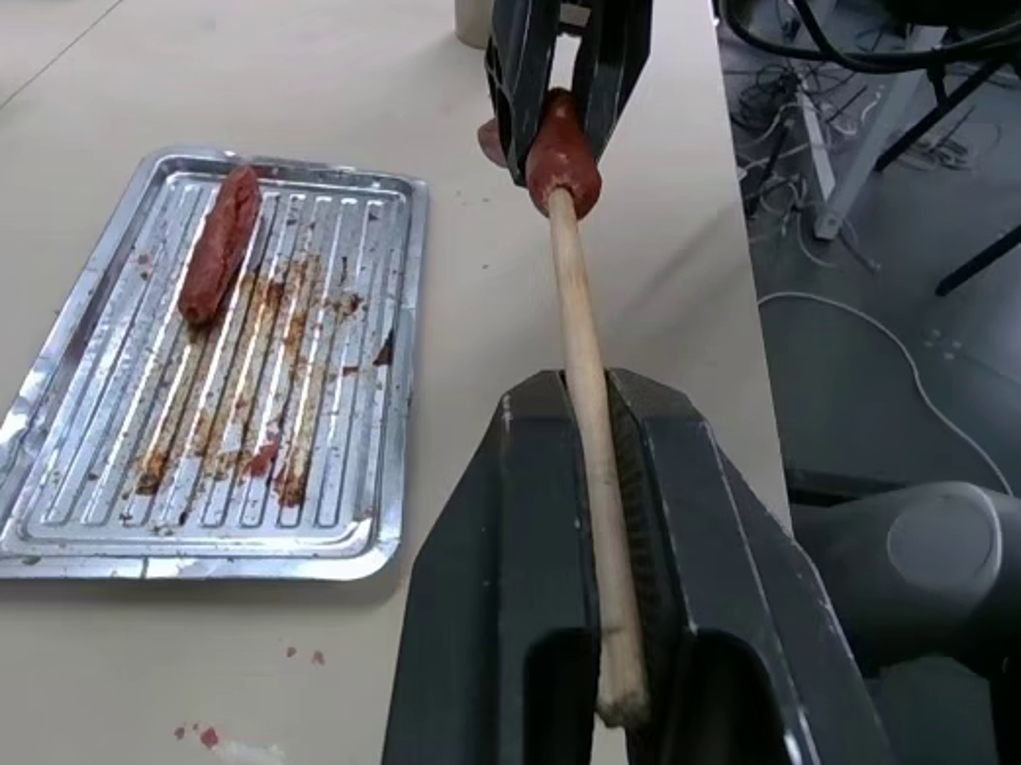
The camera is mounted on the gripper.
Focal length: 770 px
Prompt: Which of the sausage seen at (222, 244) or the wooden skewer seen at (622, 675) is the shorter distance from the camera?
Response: wooden skewer

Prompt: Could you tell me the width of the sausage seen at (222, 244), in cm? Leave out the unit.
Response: 1.9

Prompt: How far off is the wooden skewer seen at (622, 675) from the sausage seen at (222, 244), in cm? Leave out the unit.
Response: 30.7

